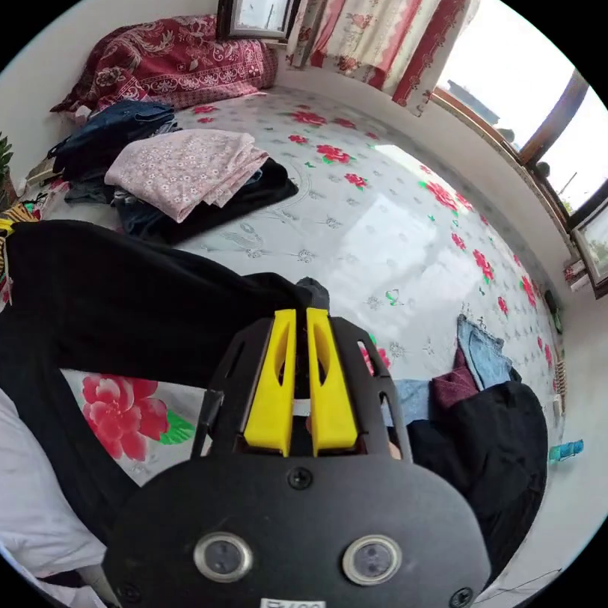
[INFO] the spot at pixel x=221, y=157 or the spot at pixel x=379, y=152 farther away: spot at pixel x=379, y=152
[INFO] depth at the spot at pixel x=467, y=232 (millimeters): 818
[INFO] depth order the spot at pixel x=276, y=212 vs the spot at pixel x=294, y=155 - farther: spot at pixel x=294, y=155
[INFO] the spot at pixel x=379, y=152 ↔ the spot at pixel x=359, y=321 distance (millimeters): 949
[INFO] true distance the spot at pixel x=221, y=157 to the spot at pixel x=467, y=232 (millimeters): 1066
